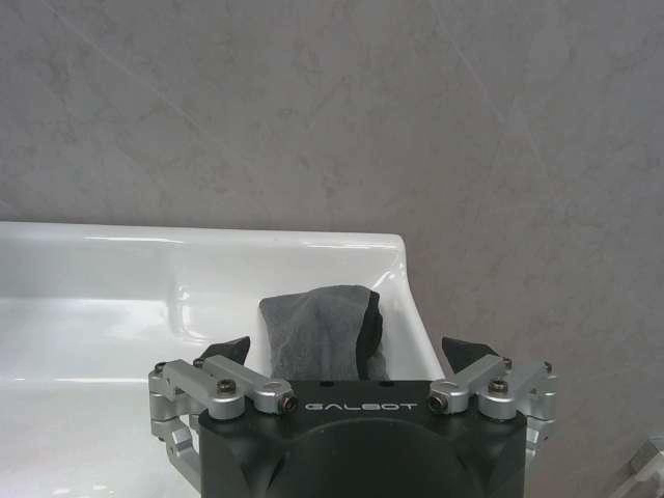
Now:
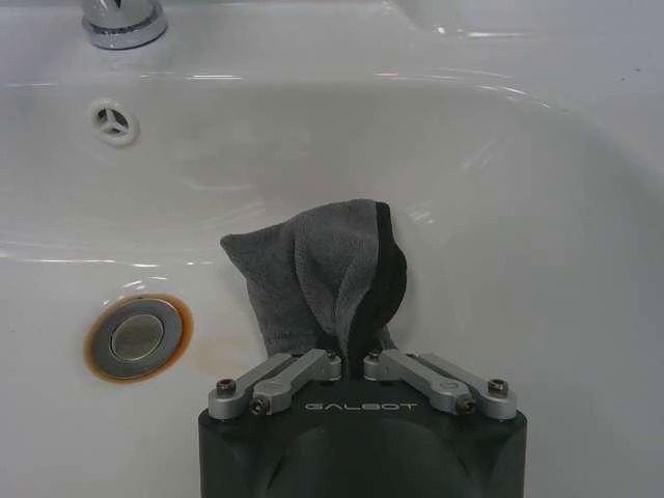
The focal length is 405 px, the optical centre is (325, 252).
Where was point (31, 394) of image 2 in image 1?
out of view
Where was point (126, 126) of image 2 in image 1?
out of view
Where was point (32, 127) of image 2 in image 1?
out of view
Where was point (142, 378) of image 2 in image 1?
out of view
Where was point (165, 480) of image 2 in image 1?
out of view
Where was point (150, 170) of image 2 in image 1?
out of view
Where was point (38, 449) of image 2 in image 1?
out of view
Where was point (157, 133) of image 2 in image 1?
out of view
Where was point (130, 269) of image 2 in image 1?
out of view
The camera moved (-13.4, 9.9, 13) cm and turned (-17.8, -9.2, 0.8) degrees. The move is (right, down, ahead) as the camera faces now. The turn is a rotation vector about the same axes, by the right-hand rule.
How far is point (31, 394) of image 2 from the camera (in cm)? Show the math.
In image 1: out of view, so can't triangulate
Depth by eye ~ 23.9 cm
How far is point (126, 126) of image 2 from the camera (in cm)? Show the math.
In image 1: out of view, so can't triangulate
Depth by eye ~ 23.8 cm
